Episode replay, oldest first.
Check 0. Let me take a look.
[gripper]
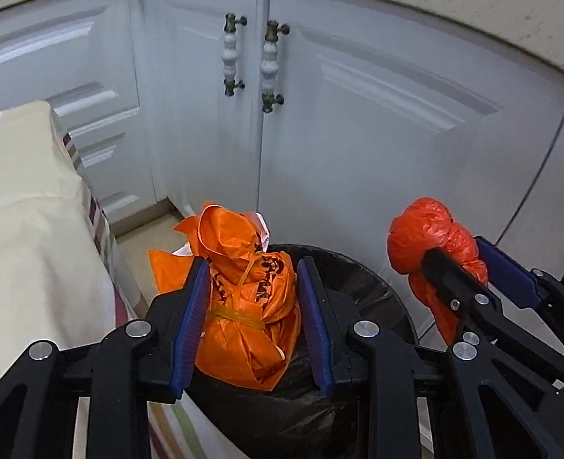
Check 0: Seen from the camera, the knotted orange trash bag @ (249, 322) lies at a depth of 11.0cm.
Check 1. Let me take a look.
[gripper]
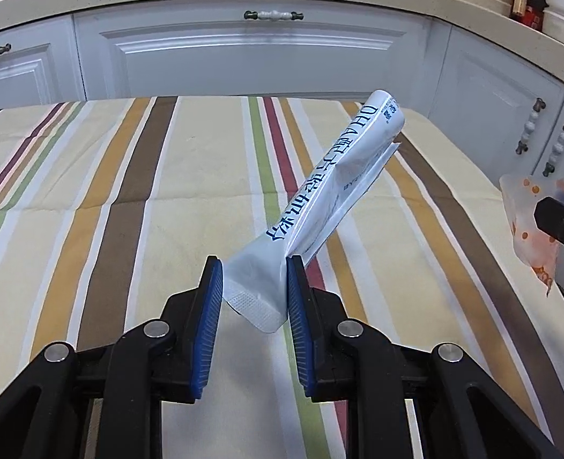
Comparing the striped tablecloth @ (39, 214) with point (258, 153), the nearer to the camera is the striped tablecloth @ (39, 214).
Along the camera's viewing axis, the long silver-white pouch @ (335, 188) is 13.9cm out.
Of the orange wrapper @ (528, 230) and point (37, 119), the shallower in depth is the orange wrapper @ (528, 230).
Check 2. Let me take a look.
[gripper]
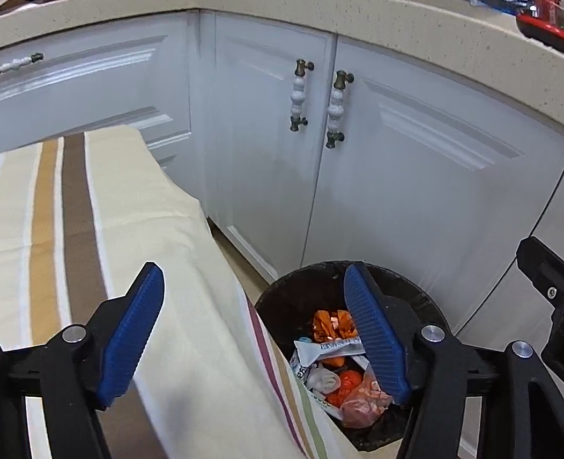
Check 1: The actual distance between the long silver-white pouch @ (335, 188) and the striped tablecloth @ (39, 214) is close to 25.0cm.
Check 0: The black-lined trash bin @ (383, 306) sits 37.6cm from the camera.
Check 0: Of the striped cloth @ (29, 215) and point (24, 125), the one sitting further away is point (24, 125).
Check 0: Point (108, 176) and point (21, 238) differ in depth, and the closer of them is point (21, 238).
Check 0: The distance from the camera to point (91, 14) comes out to 47.9cm.
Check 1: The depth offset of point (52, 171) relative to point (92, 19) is -17.1cm.
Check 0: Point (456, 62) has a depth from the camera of 22.2cm.
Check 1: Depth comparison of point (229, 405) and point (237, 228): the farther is point (237, 228).
